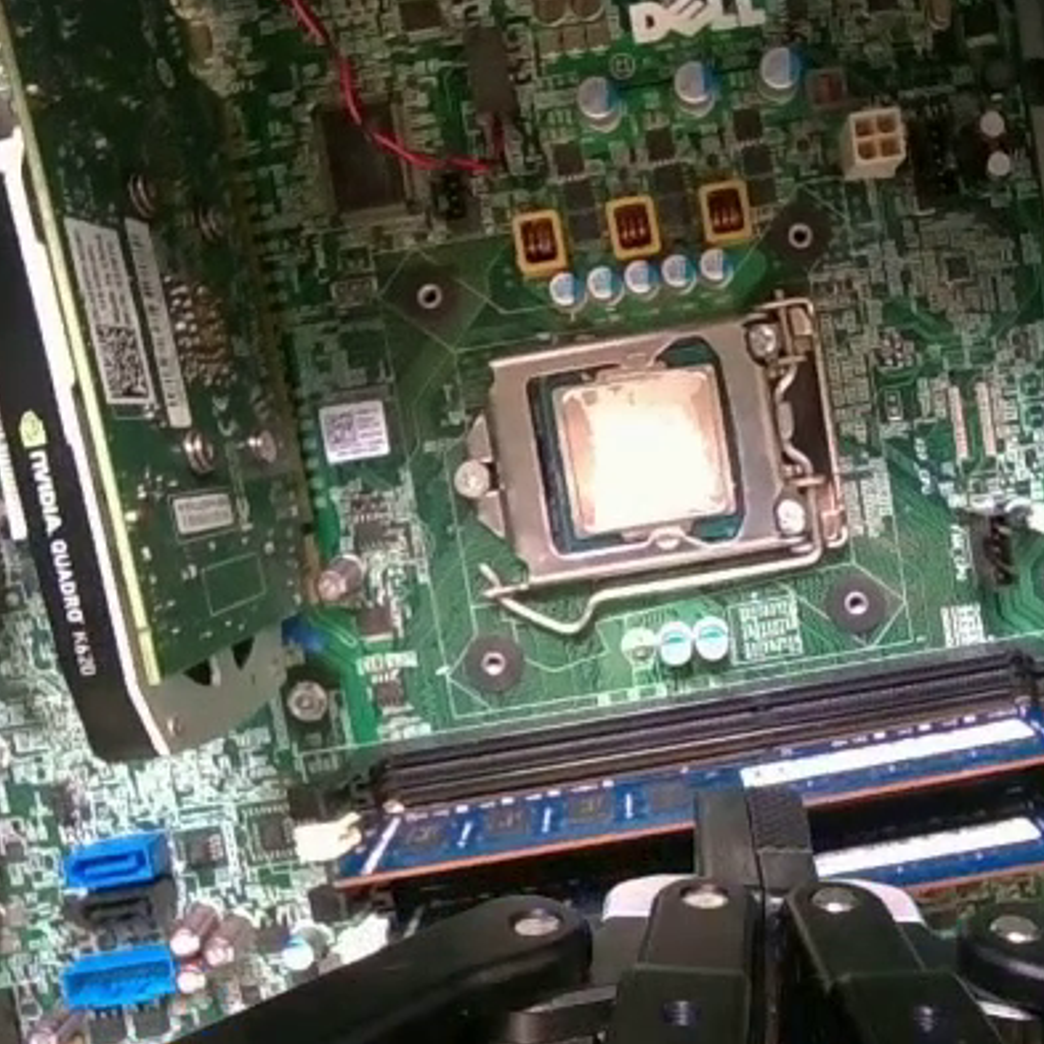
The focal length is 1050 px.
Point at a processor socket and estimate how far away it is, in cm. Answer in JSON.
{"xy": [662, 460], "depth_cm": 20.7}
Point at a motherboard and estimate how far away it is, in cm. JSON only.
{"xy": [532, 248], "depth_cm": 20.4}
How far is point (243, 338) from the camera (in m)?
0.190
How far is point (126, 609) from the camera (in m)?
0.142
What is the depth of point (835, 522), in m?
0.209
